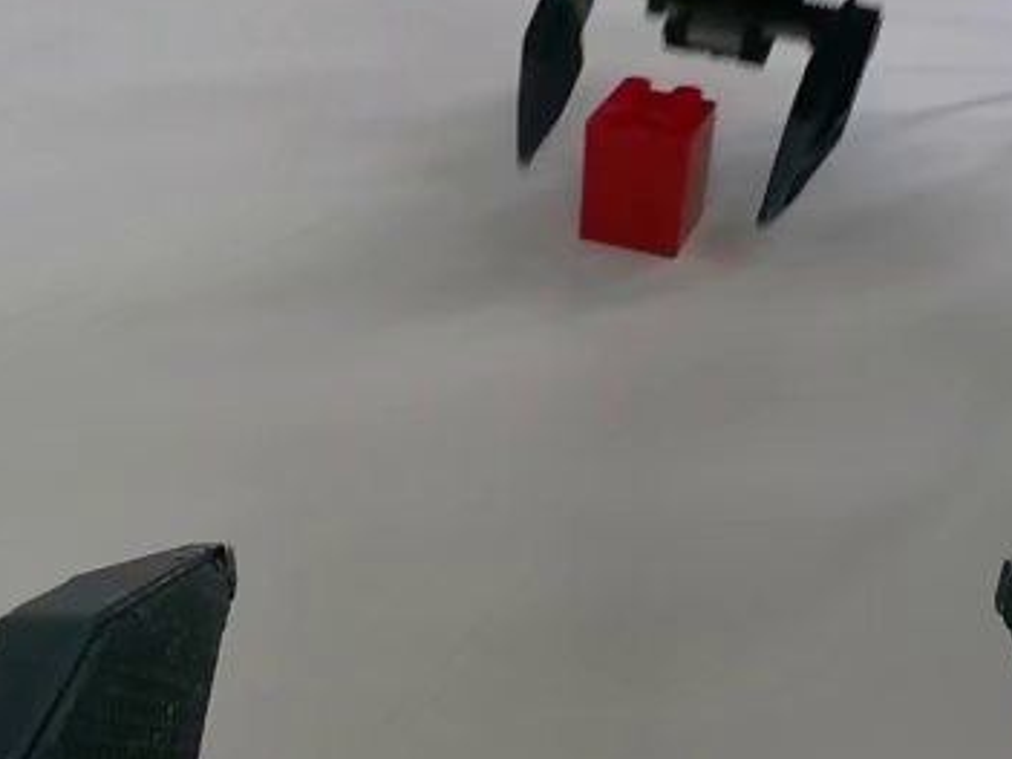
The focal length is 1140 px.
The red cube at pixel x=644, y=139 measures four centimetres across.
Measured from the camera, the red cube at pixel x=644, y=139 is thirty-two centimetres away.
